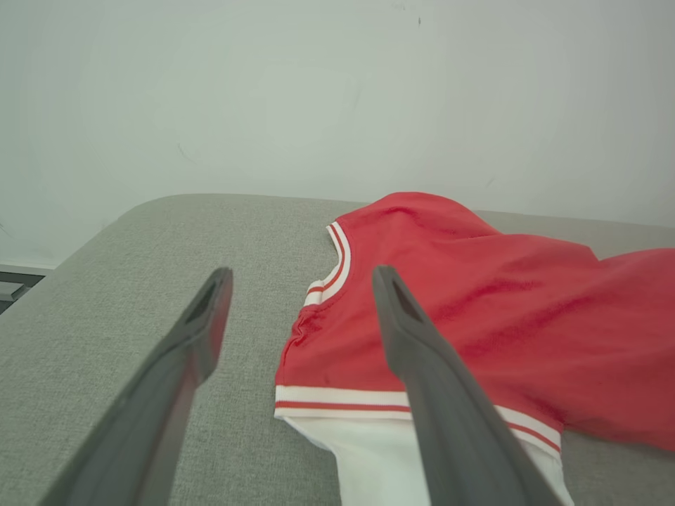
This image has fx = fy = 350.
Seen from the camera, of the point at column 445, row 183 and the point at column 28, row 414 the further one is the point at column 445, row 183.
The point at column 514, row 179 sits 667 mm from the camera.
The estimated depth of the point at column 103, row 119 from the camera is 583 mm.
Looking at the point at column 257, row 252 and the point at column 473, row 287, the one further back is the point at column 257, row 252.
